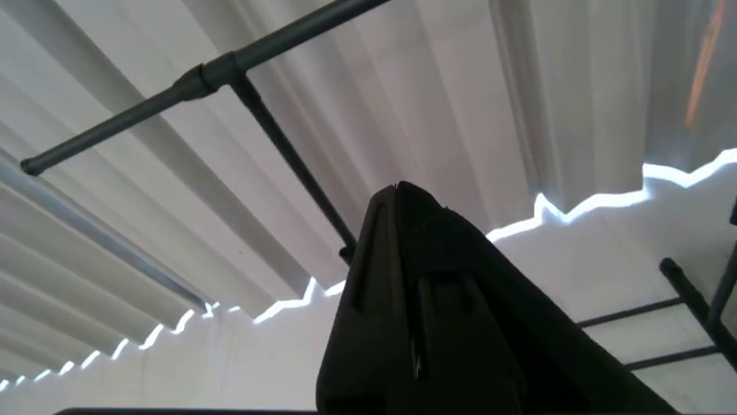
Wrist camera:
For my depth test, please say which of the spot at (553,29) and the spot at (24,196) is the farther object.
spot at (24,196)

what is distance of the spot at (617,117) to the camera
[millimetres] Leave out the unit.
1098

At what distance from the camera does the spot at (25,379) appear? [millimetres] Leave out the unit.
1962

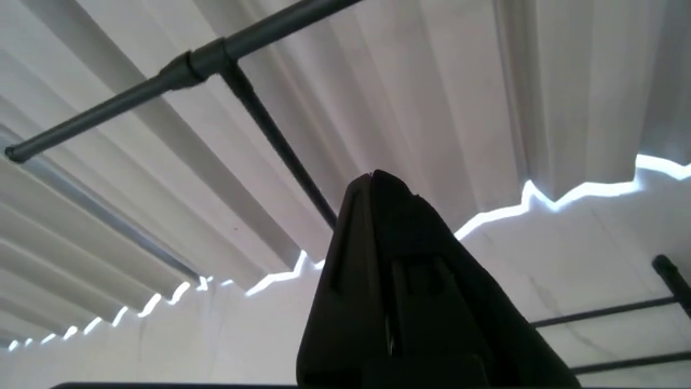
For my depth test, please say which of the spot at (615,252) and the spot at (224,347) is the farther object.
spot at (224,347)

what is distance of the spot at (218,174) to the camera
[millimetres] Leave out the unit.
1130

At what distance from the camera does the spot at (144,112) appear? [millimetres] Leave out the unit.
945

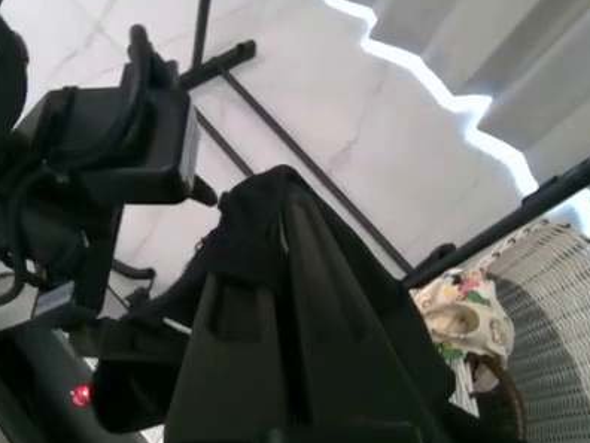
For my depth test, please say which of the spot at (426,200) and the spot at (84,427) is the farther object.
spot at (426,200)

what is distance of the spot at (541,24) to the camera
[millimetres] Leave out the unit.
1064

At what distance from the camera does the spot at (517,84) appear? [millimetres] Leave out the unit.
1165

